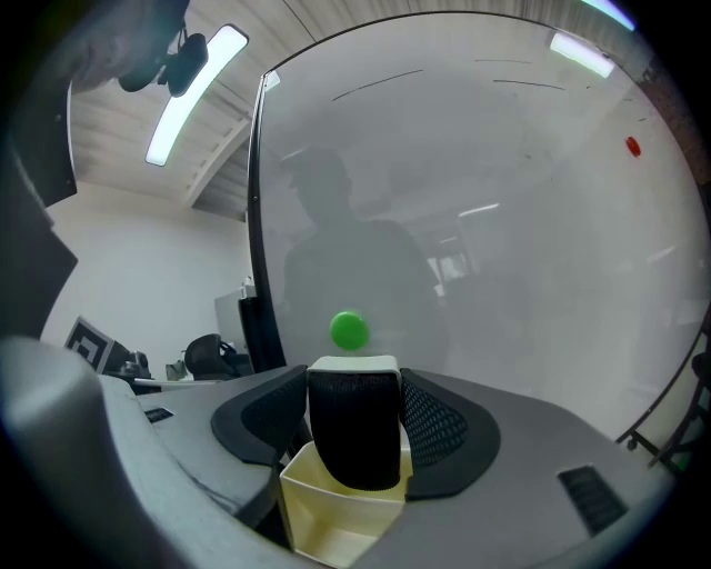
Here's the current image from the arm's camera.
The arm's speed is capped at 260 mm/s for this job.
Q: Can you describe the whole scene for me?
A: A gripper with dark, textured pads is in front of a large, shiny white board that shows a person's reflection. A green round object and a small red one are on the board, along with a few dark marks. To the left is a room with a white wall, a dark chair and a bright ceiling light.
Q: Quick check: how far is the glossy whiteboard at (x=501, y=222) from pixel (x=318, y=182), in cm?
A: 16.9
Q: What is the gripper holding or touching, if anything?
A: It seems to be touching a pale yellow, open container.
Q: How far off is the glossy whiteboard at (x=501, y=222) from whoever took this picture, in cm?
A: 10.0
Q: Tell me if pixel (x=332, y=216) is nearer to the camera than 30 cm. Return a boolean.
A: True
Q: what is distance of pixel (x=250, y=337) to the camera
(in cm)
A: 15.1
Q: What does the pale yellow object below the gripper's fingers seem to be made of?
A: Plastic, by the look of it
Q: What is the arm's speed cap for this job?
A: 260 mm/s
